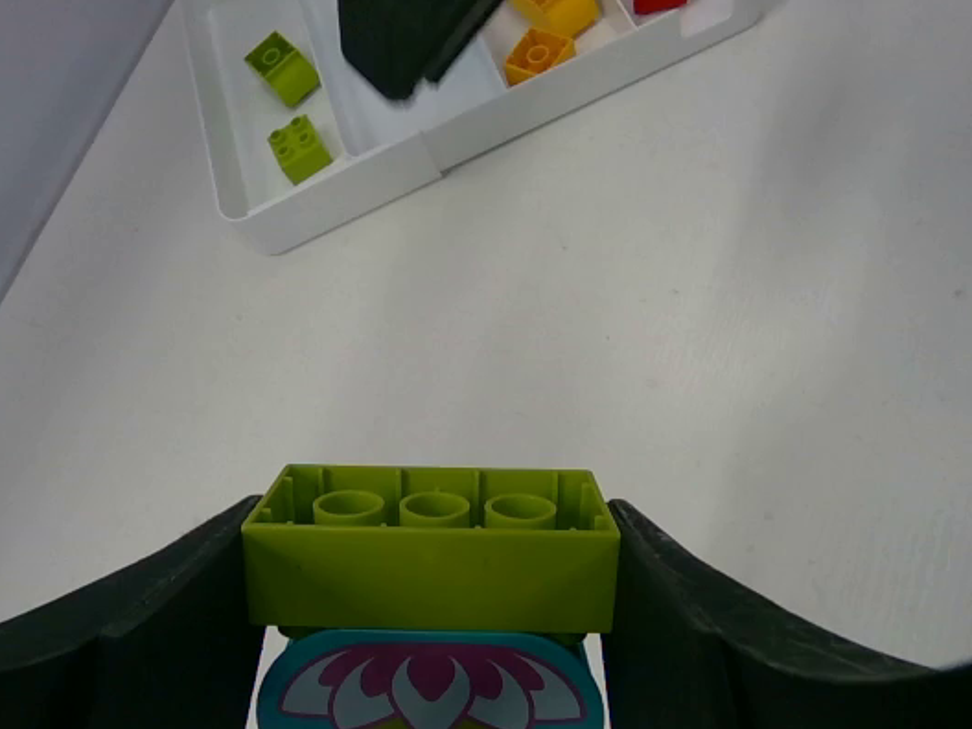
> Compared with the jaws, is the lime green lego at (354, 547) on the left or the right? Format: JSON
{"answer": "left"}
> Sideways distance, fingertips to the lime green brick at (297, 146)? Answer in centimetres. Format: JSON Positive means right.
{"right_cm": -9.9}
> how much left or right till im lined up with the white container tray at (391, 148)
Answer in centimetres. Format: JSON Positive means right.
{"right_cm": -3.3}
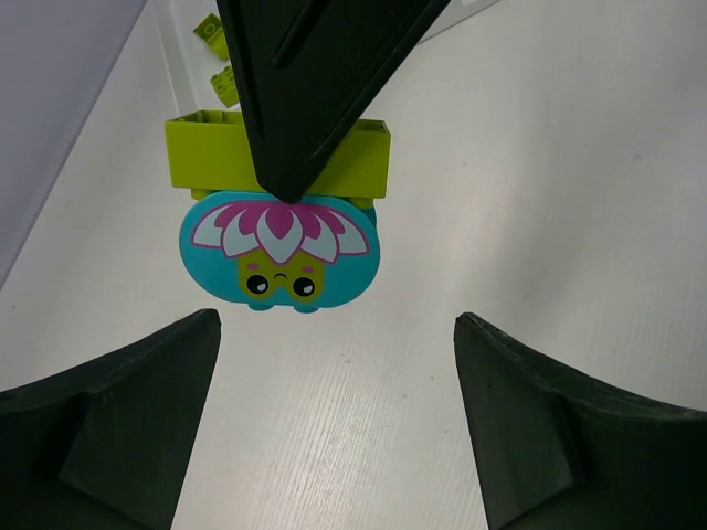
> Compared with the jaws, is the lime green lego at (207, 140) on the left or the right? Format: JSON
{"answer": "left"}
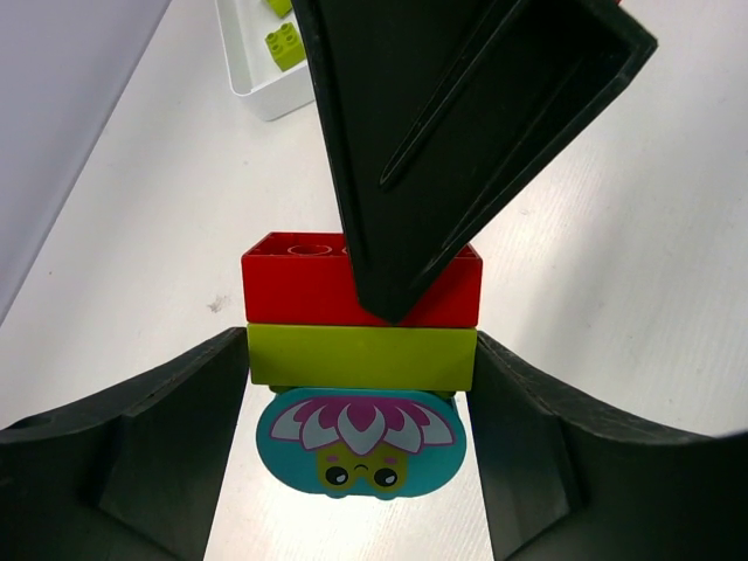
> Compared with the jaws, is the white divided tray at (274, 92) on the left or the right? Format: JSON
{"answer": "left"}
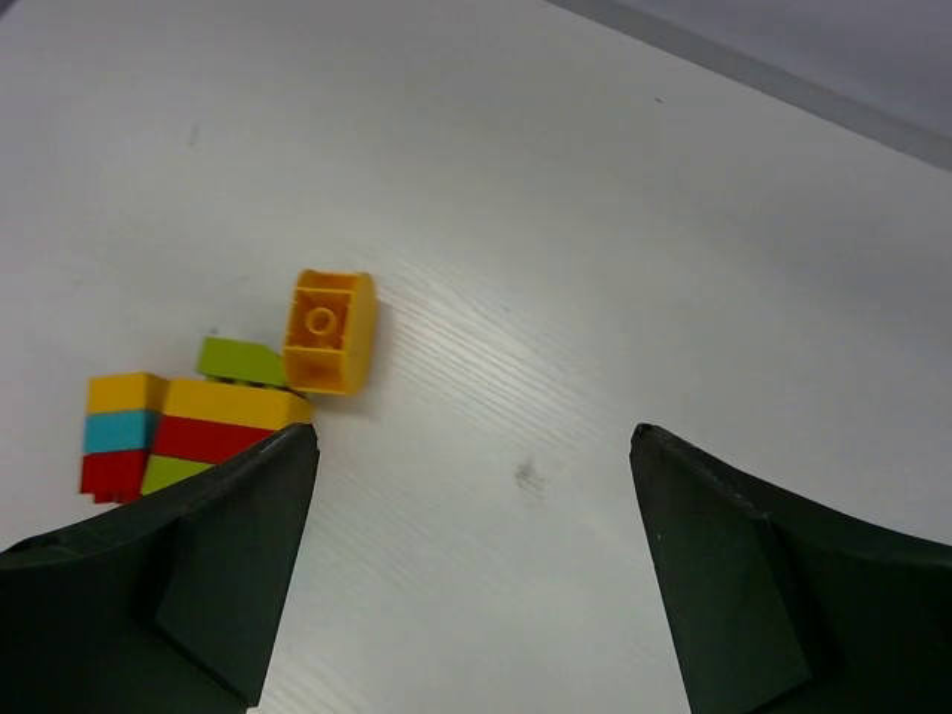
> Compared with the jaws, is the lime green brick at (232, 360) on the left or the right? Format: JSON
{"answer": "left"}
